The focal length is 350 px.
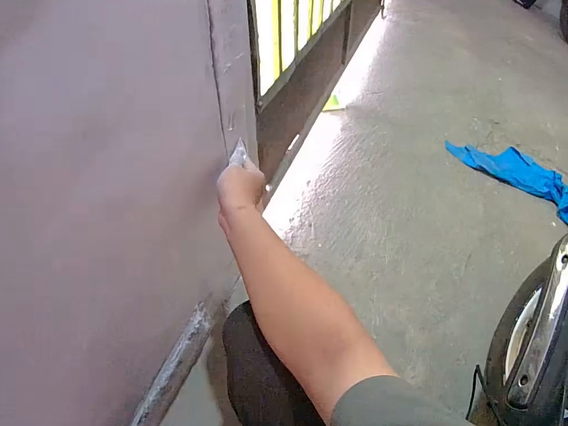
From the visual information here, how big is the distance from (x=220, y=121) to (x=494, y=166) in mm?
1062

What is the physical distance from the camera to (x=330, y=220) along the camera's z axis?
0.960 m

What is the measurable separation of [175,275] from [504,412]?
0.620 meters

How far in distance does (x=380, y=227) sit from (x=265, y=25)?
62.8 centimetres

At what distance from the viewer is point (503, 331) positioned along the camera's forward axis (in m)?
0.755

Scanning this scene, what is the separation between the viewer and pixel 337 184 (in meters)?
1.032

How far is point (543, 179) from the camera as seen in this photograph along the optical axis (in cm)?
108.1

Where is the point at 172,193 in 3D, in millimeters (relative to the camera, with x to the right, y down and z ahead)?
(-150, -27, 457)

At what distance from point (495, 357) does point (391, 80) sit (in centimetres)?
110.3

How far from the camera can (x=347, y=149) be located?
1113 mm

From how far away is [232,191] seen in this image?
1.502ft

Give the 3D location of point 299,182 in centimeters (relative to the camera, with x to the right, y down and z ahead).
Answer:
(4.6, -8.8, 101.9)

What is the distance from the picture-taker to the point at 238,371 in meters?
0.411

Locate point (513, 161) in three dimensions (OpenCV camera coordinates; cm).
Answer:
(88.8, -21.4, 113.4)

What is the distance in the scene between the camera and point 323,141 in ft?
3.688

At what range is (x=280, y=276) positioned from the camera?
0.389m
